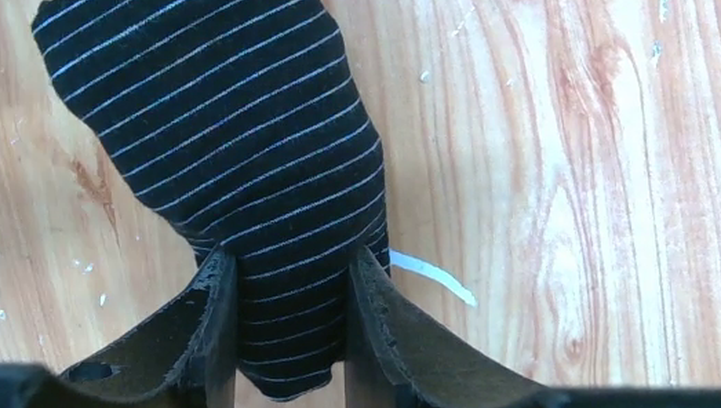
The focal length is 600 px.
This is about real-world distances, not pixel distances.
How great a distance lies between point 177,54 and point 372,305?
62 millimetres

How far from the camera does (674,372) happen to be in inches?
6.31

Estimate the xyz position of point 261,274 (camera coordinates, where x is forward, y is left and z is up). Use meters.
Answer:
(0.128, 0.022, -0.015)

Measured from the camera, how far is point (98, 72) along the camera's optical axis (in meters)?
0.113

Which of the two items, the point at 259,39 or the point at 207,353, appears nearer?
the point at 207,353

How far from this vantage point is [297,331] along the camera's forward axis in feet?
0.434

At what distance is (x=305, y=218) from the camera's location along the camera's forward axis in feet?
0.418

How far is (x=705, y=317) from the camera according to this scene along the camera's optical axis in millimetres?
157

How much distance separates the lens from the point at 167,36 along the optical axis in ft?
0.374

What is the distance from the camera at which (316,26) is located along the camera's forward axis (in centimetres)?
12.6

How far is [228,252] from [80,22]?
0.182 ft

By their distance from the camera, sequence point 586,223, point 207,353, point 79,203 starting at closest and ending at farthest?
1. point 207,353
2. point 586,223
3. point 79,203

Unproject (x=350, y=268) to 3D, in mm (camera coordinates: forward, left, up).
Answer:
(129, 3, -14)

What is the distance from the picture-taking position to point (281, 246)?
12.7 cm

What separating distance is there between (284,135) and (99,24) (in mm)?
43

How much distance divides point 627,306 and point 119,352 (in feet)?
0.420

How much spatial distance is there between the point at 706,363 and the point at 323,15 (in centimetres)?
12.8

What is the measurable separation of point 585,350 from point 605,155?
0.052m

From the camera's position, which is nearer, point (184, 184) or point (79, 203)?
point (184, 184)

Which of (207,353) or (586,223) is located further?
(586,223)

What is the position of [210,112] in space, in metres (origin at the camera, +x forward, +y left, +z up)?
(0.119, 0.031, 0.019)

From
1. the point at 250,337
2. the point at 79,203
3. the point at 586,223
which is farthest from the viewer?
the point at 79,203

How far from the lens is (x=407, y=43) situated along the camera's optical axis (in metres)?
0.154
